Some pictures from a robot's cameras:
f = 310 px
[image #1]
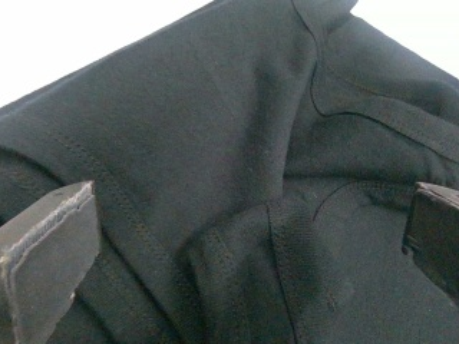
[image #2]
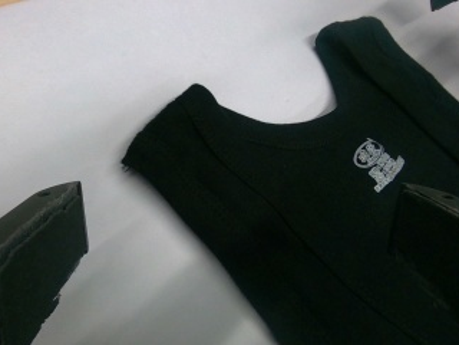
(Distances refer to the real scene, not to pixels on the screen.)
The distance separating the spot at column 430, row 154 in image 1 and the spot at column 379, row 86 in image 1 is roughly 63 millimeters.
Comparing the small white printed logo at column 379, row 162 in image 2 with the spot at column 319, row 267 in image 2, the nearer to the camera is the spot at column 319, row 267 in image 2.
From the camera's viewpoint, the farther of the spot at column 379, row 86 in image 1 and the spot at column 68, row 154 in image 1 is the spot at column 379, row 86 in image 1.
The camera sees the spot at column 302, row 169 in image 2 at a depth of 154 millimeters.
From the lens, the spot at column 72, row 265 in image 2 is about 78 millimeters away.
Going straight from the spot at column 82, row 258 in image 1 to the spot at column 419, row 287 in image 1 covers 163 millimeters.
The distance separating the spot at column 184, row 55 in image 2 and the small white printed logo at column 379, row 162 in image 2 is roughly 121 millimeters.
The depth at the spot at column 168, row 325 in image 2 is 107 millimeters.
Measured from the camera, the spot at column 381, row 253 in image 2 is 144 millimeters away.
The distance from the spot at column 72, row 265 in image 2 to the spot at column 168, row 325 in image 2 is 45 millimeters.
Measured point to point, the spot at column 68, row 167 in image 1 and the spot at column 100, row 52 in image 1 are 111 millimeters apart.
